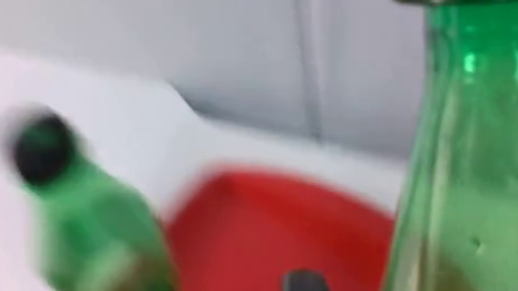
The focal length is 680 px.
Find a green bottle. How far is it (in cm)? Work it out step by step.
Pixel: (106, 261)
Endpoints: (44, 277), (160, 230)
Apparent size = sqrt((160 - 44)^2 + (277 - 230)^2) = 125 px
True size: about 5.7 cm
Distance = focal length * true size / apparent size = 680 * 5.7 / 125 = 31.0 cm
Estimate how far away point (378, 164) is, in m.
0.529
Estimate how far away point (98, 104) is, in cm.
60.8
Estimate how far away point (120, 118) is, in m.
0.594
